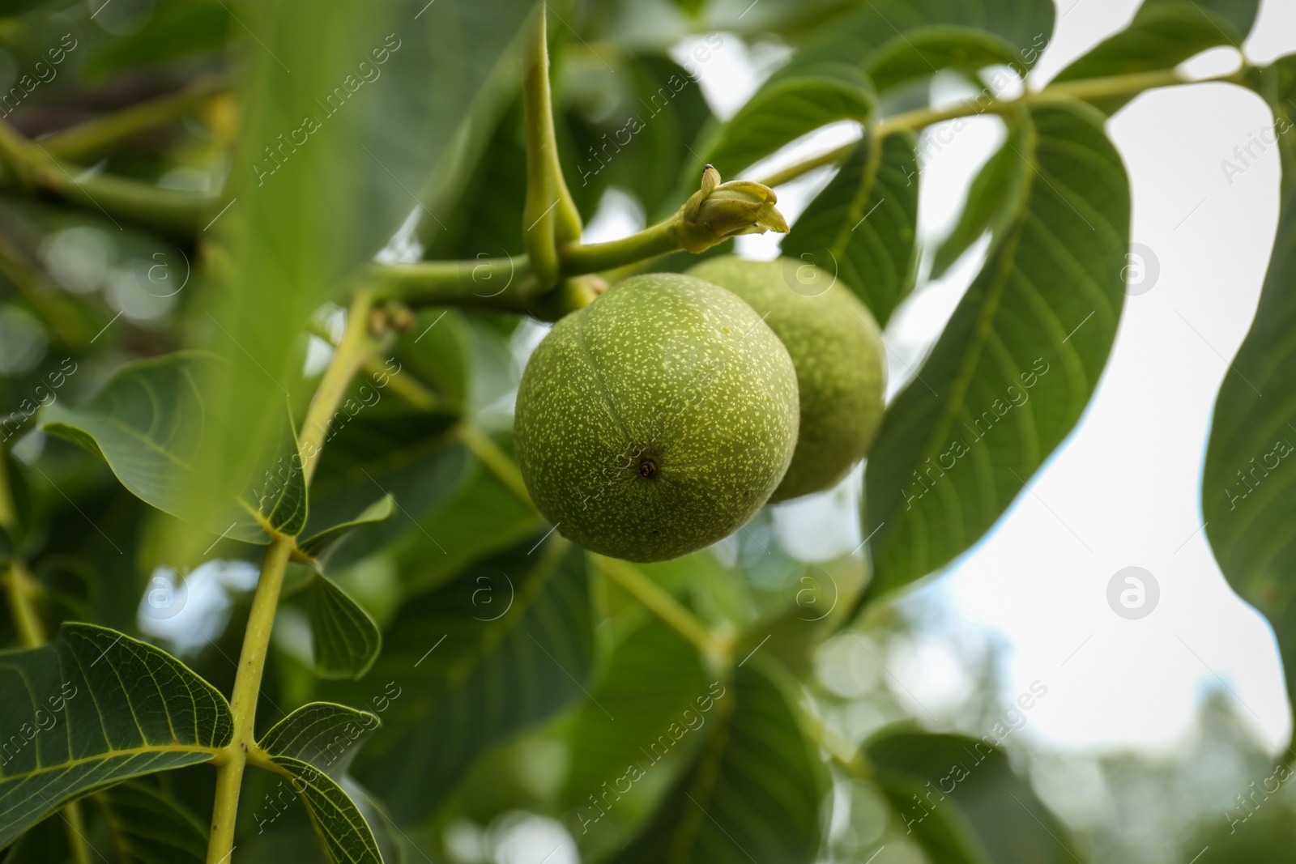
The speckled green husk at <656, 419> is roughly 4 centimeters across.
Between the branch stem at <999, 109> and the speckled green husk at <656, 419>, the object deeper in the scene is the branch stem.
